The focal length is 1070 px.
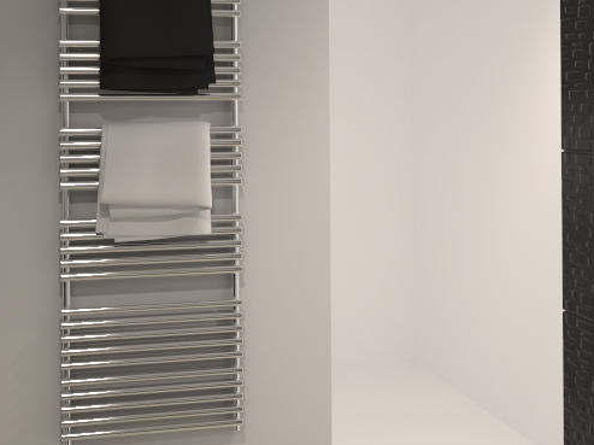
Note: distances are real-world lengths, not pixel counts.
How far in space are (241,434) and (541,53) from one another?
2.32 meters

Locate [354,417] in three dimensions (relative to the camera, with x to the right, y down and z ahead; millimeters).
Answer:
(278, 923, 5228)

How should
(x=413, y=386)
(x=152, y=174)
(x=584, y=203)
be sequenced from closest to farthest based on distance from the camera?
(x=584, y=203), (x=152, y=174), (x=413, y=386)

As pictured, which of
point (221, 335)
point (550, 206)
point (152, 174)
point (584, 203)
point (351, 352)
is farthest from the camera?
point (351, 352)

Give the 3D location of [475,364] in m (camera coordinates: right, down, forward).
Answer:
(0.89, 0.70, 5.41)

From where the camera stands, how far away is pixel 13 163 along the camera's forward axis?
2.78 meters

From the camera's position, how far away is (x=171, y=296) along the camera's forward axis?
115 inches

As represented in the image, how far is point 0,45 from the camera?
274cm

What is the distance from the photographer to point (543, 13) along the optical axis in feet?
14.6

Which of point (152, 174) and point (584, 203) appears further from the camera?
point (152, 174)

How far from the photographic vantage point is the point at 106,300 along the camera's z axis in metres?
2.87

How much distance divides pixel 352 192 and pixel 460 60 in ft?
3.63

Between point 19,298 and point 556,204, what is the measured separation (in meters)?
2.45

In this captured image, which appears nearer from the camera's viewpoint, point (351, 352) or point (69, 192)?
point (69, 192)

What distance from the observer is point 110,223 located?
9.14ft

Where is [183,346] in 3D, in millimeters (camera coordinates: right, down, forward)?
(-298, 324, 2889)

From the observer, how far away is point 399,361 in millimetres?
6297

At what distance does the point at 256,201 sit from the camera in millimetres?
2936

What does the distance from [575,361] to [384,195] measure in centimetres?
434

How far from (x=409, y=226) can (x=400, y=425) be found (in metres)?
1.46

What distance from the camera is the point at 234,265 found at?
2901 mm

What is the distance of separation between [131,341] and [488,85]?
274 centimetres
